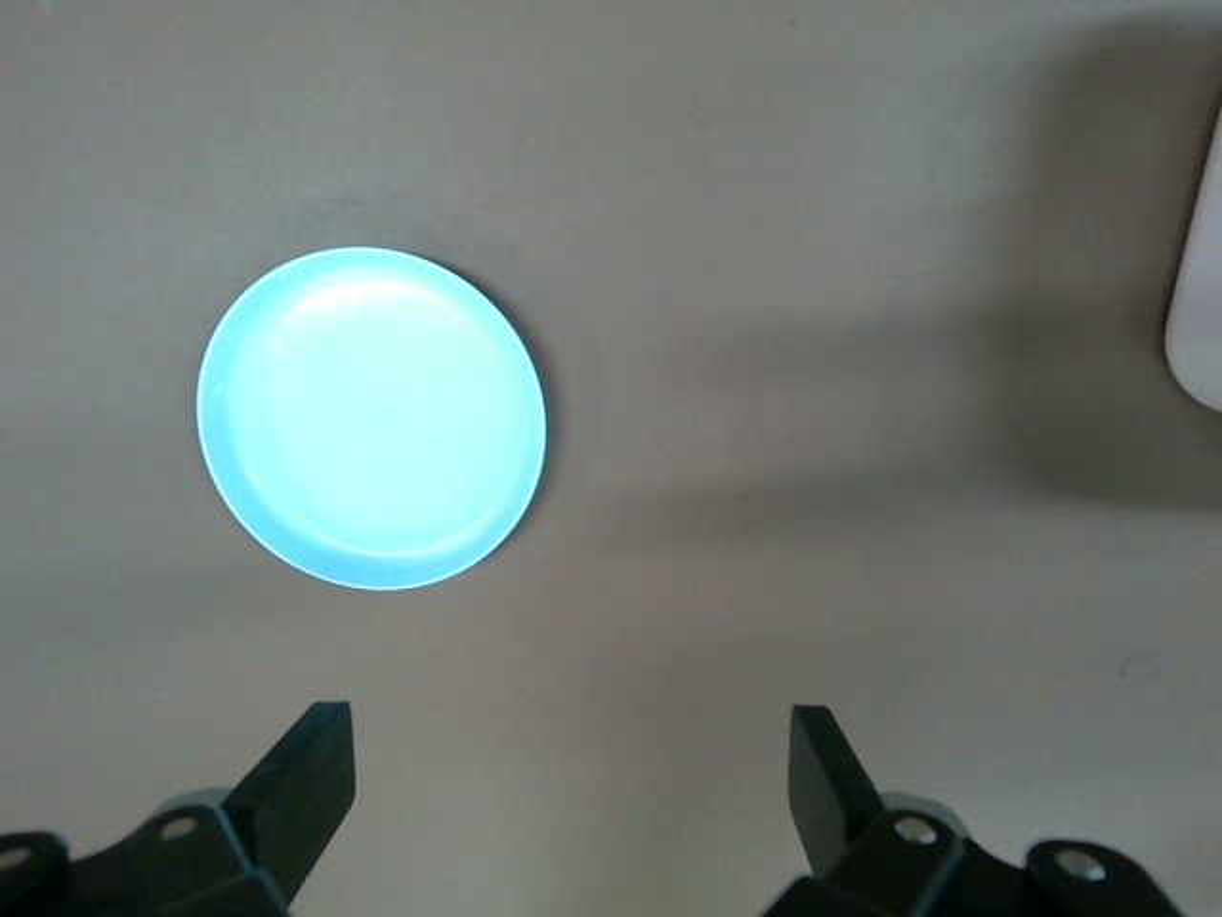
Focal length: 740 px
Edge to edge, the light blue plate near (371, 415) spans 19 centimeters.
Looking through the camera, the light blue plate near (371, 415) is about 41 centimeters away.
